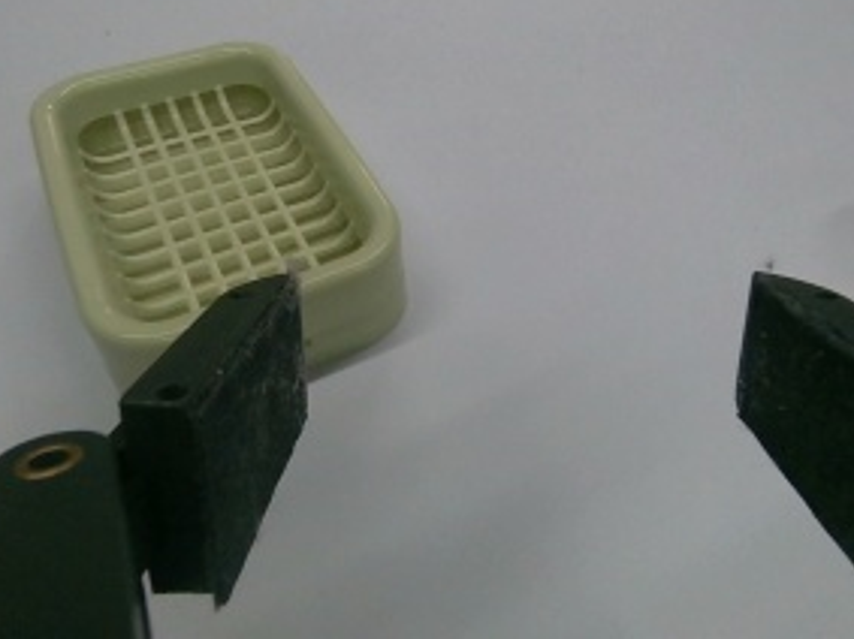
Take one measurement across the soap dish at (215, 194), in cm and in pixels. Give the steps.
Real size ≈ 8.4 cm
Edges: (65, 255), (373, 178)
Size in pixels = sqrt((373 - 65)^2 + (255 - 178)^2) = 317 px
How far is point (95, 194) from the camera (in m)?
0.20
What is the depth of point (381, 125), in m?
0.26
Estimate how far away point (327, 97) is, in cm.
27.2
